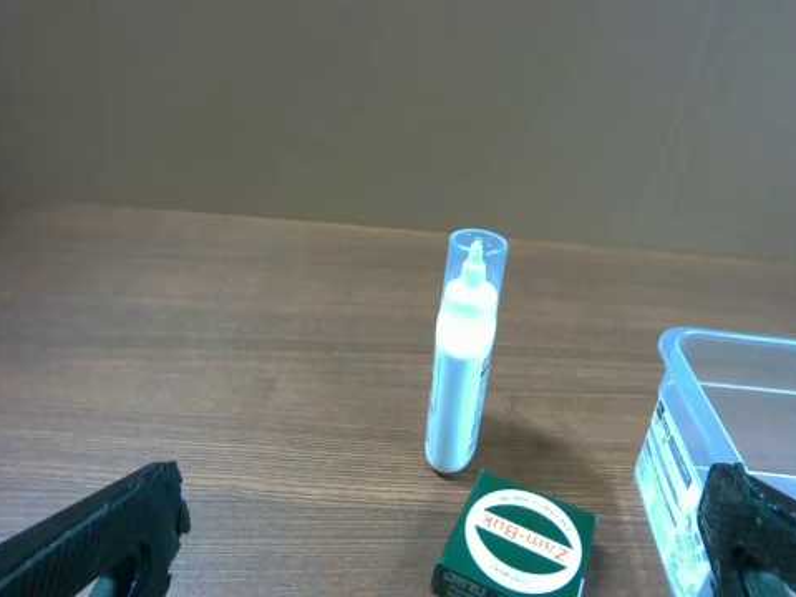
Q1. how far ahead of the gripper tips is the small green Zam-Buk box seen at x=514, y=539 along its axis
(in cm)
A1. The along-axis distance from the fingertips to the small green Zam-Buk box seen at x=514, y=539 works out to 11 cm.

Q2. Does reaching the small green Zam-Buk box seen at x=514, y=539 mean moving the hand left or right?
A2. In this image, the small green Zam-Buk box seen at x=514, y=539 sits on the gripper's right.

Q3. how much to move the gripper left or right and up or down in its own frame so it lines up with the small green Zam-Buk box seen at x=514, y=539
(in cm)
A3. To line the gripper up with the small green Zam-Buk box seen at x=514, y=539 in its own frame, it should move 3 cm right and 14 cm down.

